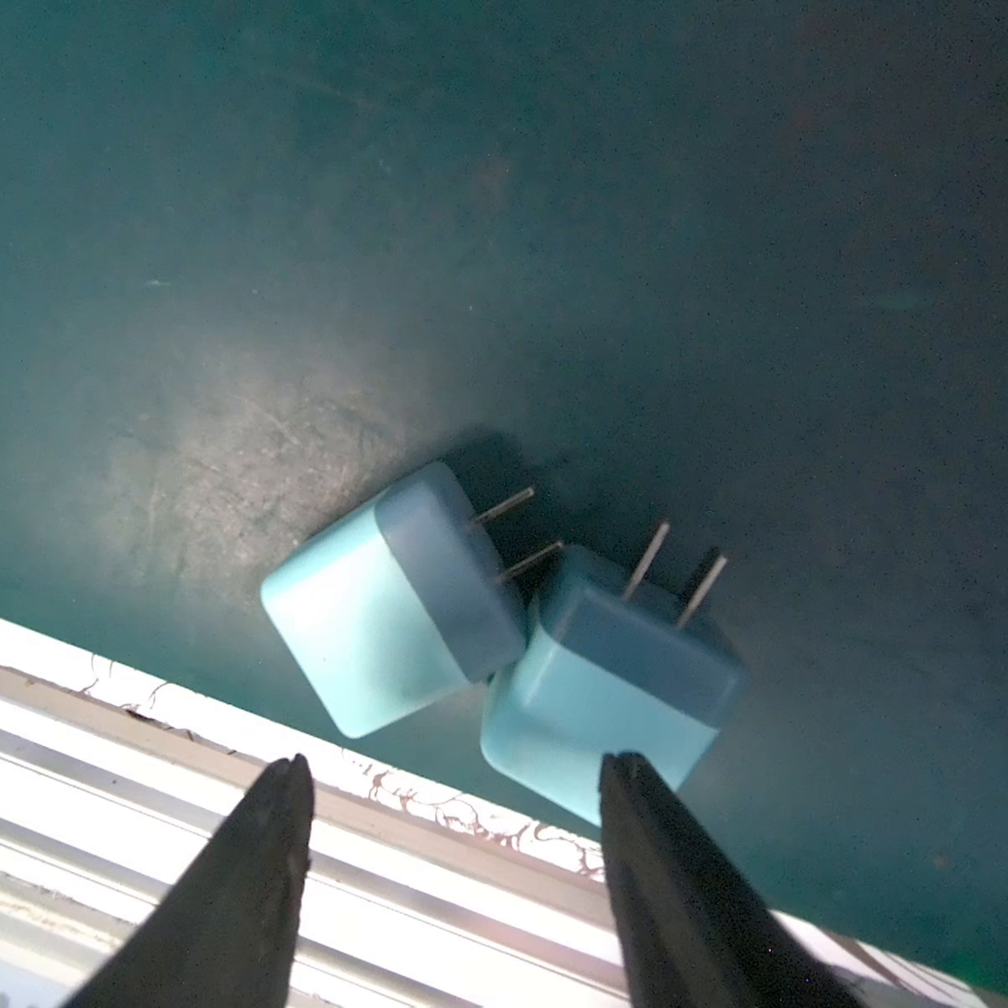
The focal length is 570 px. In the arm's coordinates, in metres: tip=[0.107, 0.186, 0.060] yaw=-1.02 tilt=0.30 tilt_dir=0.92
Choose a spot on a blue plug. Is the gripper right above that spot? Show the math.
Blue plug: at (604, 700)
Spot straight below the gripper: (478, 706)
Error right in the picture ≈ 0.027 m
Error up in the picture ≈ 0.007 m
Picture right, in the arm's axes = (cos(yaw), sin(yaw)) = (cos(-1.02), sin(-1.02)) = (0.523, -0.852)
Picture up, in the arm's axes = (-sin(yaw), cos(yaw)) = (0.852, 0.523)
Move = error right * picture right + error up * picture up = 0.027 * (0.523, -0.852) + 0.007 * (0.852, 0.523) = (0.020, -0.019) m
Target = tip + move = (0.107, 0.186) + (0.020, -0.019) = (0.127, 0.167) m
Distance to move = sqrt(0.020^2 + (-0.019)^2) = 0.028 m
Lined up (within 0.02 m)? 0.028 >= 0.02, so no
